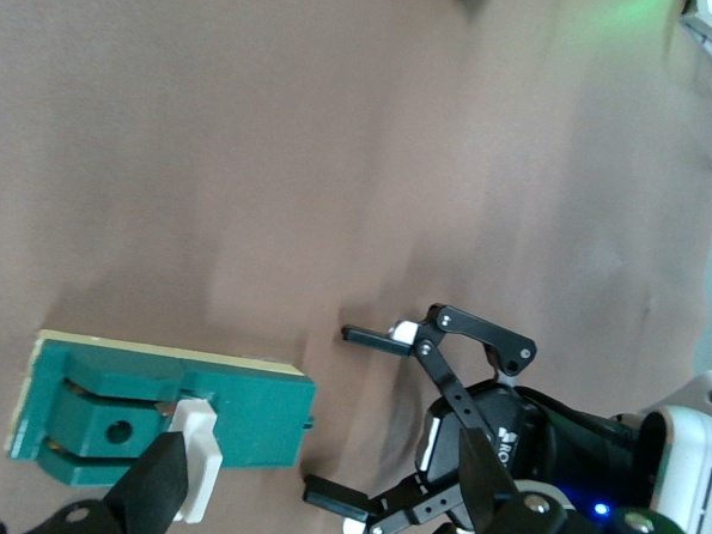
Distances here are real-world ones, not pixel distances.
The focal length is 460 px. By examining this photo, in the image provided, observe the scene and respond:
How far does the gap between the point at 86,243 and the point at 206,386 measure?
77mm

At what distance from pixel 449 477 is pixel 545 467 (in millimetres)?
49

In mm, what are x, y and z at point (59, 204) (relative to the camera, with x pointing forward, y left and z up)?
(182, 118, 25)

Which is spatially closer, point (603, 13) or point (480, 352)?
point (480, 352)

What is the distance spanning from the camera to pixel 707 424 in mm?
181

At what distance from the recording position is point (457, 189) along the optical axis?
0.307 meters

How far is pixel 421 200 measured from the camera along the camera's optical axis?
0.951ft

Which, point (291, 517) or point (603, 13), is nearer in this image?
point (291, 517)

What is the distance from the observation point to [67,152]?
0.181 meters

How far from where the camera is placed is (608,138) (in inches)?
15.94

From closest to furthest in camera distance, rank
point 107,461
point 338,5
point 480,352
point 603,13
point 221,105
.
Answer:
point 107,461
point 221,105
point 338,5
point 480,352
point 603,13

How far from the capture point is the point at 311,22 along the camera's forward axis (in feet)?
0.766

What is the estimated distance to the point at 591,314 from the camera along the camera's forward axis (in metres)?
0.424

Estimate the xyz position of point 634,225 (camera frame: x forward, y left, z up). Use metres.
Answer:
(0.451, -0.273, 0.040)

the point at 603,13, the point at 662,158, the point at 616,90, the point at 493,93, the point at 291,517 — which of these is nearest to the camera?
the point at 291,517

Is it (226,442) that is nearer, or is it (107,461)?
(107,461)

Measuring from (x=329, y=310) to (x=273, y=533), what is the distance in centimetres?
12.9

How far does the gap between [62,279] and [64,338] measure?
2.4 cm

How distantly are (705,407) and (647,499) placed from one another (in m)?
0.057

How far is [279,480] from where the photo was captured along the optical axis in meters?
0.255

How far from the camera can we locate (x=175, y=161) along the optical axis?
20.5cm

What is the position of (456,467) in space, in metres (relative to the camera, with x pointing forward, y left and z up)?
(0.247, -0.054, -0.107)

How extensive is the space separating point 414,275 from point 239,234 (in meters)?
0.118
